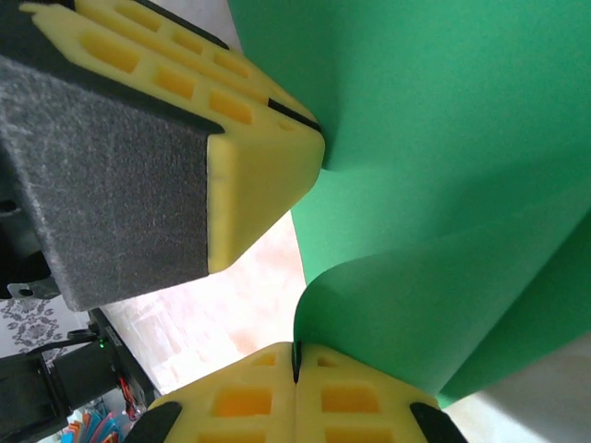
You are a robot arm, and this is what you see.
- Tell me how much more distant the spot at pixel [139, 321] is than the spot at pixel [490, 67]. Answer in a sentence.
- It's 260 mm deeper.
- The spot at pixel [257, 187] is how far from the camera? Answer in a sentence.
- Its depth is about 75 mm.
- Distance of the spot at pixel [536, 272] from camera < 90 mm? Yes or no?
- yes
- How far off is the spot at pixel [257, 187] from the spot at pixel [536, 272]? Tell me briefly.
- Roughly 56 mm in a straight line.
- Could you estimate how far the spot at pixel [421, 36] is from the camera? Tell me briefly.
- Somewhere near 72 mm.
- Depth reading at the spot at pixel [222, 383]? Tell me briefly.
- Around 70 mm.
- Along the viewing direction, how far away is the spot at pixel [403, 229]? Answer in a sentence.
- The depth is 89 mm.
